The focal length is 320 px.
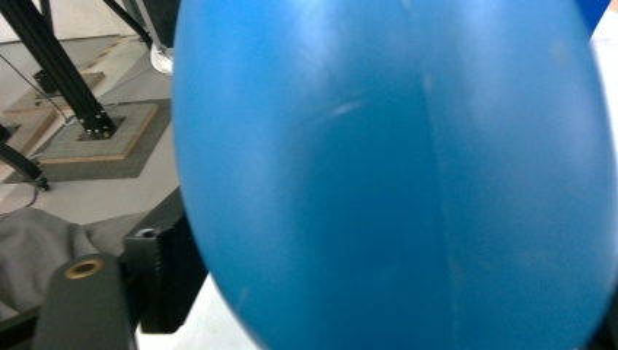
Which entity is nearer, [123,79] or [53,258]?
[53,258]

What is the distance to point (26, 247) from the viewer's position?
330 millimetres

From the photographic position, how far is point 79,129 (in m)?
1.55

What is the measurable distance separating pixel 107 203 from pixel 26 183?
0.39m

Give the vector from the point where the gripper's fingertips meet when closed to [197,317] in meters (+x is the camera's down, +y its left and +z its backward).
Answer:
(0.074, 0.072, -0.067)

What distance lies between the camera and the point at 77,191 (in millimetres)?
1270

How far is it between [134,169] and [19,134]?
77.1 cm

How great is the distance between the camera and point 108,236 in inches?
14.24

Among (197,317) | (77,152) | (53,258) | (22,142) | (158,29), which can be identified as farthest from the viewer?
(158,29)

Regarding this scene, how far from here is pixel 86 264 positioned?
7.4cm

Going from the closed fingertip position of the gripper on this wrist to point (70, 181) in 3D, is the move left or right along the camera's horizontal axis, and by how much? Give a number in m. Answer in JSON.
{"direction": "left", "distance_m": 1.007}

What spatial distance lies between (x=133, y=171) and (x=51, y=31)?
623 millimetres

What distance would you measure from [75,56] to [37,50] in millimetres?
1381

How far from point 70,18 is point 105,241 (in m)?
3.04

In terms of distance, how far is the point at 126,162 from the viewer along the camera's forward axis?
1.36m

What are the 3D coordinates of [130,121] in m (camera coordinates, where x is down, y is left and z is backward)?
(-0.260, 0.876, -1.551)

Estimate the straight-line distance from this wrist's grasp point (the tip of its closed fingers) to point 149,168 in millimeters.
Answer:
1389

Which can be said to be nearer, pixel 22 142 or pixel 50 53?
pixel 50 53

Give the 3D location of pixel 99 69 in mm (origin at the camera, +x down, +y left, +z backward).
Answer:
(-703, 1392, -2097)

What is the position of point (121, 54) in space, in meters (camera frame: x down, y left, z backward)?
(-0.861, 1.341, -2.258)

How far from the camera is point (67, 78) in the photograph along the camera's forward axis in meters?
1.31

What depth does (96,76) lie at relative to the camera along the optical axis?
2005mm

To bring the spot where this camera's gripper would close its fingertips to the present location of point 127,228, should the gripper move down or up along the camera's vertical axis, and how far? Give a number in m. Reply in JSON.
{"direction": "down", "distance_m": 0.057}

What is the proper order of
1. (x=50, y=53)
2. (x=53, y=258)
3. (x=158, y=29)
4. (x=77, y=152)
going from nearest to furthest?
(x=53, y=258)
(x=50, y=53)
(x=77, y=152)
(x=158, y=29)

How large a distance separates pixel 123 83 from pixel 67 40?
1.28 m

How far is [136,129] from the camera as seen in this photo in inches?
59.19

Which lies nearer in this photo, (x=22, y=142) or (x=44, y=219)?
(x=44, y=219)
